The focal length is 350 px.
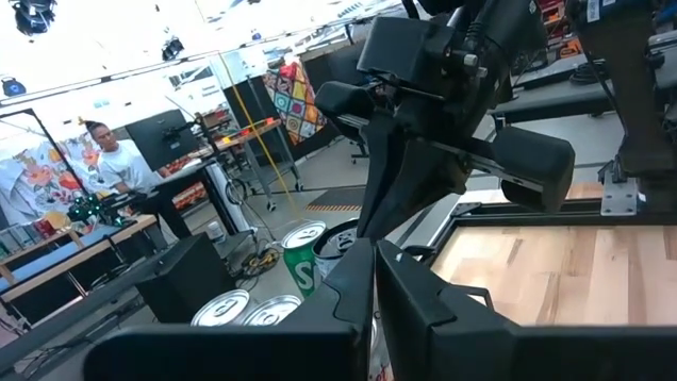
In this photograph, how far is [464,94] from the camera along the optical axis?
0.702ft

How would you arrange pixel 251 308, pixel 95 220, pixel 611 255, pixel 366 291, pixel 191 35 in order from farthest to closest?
pixel 191 35
pixel 95 220
pixel 611 255
pixel 251 308
pixel 366 291

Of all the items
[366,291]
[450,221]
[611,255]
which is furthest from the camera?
[450,221]

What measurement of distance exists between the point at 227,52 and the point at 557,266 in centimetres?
481.4

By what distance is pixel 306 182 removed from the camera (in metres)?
4.72

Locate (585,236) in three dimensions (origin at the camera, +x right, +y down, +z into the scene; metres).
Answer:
(0.442, 0.083, 0.603)

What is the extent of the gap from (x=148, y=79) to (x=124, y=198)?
81.12 inches

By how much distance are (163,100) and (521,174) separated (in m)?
4.88

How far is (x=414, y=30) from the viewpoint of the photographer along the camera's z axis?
17.9 cm

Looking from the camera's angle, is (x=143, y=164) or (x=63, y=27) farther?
(x=63, y=27)

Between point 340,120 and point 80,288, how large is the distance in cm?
284.2

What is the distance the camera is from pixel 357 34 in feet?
16.85

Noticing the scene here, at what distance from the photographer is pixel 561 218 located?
0.66 meters

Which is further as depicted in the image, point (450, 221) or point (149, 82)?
point (149, 82)

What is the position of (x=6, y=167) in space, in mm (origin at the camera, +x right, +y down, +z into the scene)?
(-2977, -205, 3105)

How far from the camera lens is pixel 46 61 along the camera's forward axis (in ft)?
12.12

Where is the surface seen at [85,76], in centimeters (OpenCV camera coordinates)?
(-285.3, -129.1, 389.5)

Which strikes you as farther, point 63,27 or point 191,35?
point 191,35

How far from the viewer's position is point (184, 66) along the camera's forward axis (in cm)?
443.3

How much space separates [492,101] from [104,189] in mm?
3659

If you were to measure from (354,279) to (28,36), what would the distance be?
5.03 metres

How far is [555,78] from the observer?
3.508ft

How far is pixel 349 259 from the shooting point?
8.8 centimetres
